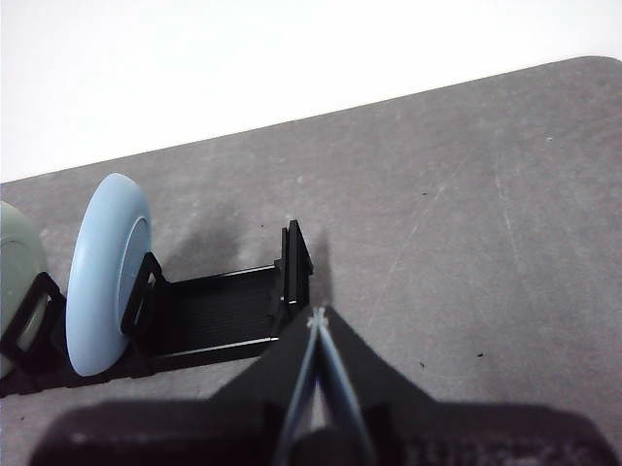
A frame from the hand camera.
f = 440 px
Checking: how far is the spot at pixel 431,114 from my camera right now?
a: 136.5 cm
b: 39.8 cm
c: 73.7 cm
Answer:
c
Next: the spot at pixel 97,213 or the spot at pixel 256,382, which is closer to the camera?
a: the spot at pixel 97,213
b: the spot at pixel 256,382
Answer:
b
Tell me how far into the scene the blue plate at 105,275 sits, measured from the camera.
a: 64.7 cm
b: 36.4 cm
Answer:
b
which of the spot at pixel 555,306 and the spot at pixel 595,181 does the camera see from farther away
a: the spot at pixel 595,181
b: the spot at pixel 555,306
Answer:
a
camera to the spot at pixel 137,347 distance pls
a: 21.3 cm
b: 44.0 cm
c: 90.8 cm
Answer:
b
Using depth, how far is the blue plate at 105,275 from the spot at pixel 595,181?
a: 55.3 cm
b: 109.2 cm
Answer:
a
